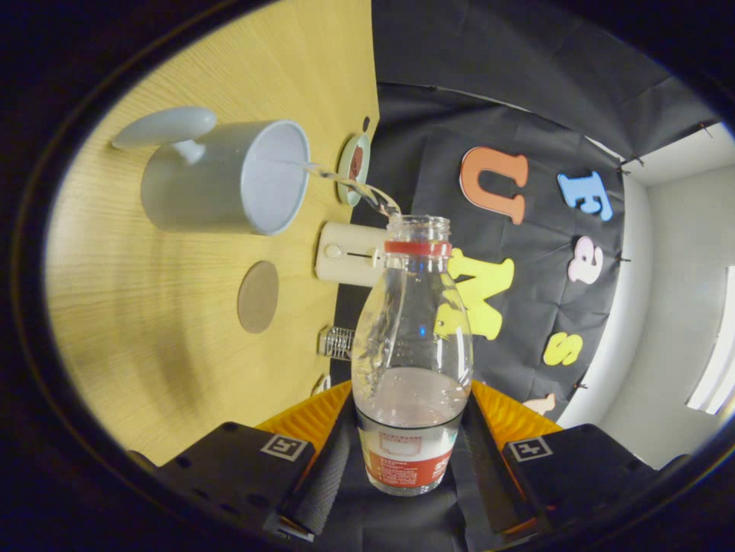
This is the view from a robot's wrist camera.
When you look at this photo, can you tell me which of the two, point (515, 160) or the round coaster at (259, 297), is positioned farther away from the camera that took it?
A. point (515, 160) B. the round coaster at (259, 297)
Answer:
A
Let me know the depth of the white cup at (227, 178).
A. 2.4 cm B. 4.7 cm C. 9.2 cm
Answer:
C
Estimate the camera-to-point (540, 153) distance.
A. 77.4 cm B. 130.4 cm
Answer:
A
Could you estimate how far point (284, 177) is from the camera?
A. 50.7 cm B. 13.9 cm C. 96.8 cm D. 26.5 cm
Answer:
B
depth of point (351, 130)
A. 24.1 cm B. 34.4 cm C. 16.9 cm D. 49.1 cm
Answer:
D
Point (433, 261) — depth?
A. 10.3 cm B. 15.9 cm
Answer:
A
